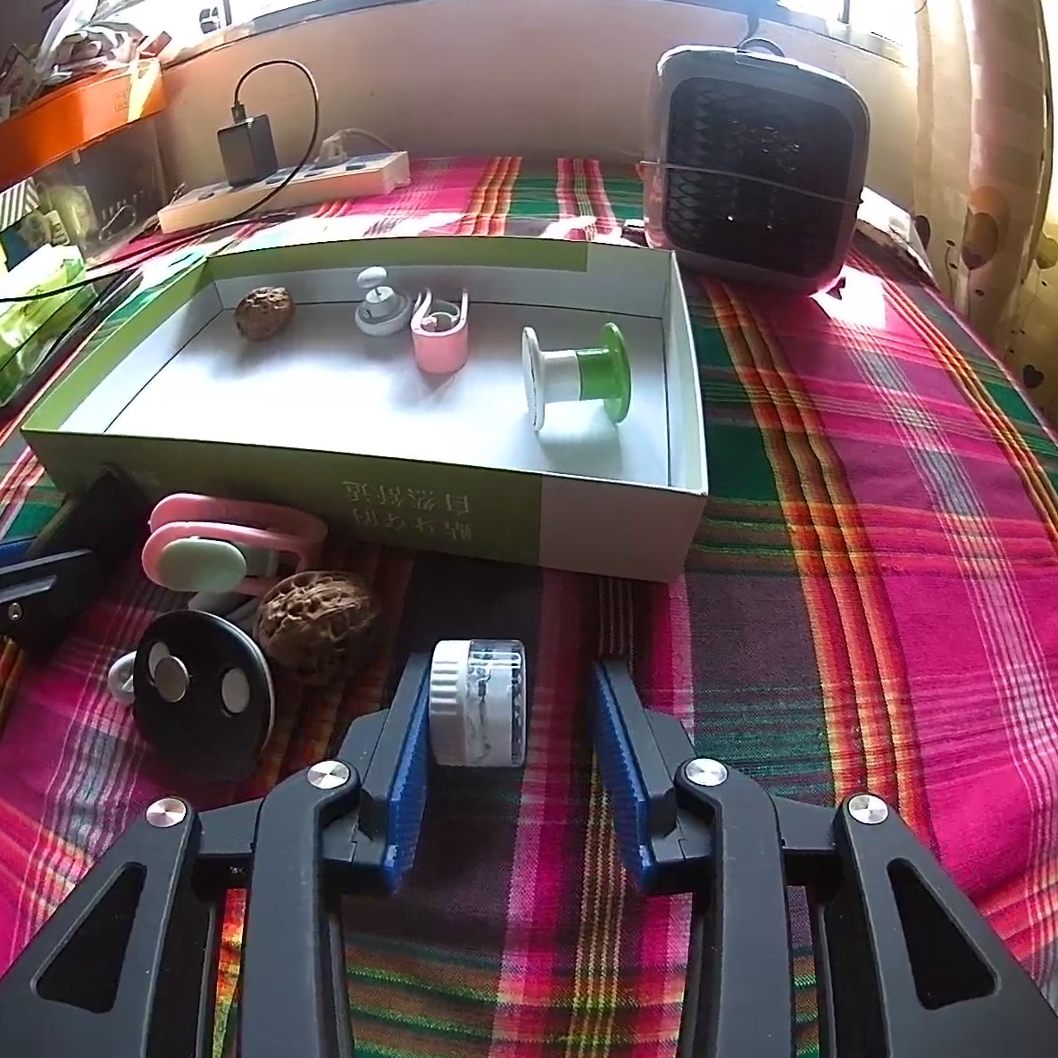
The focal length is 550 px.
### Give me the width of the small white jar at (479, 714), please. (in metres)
Probably around 0.019 m.

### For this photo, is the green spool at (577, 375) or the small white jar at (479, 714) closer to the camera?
The small white jar sits closer.

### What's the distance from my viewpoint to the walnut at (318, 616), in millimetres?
Depth: 113 mm.

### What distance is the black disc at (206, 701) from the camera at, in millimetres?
Somewhere near 108 mm.

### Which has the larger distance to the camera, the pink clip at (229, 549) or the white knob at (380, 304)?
That would be the white knob.

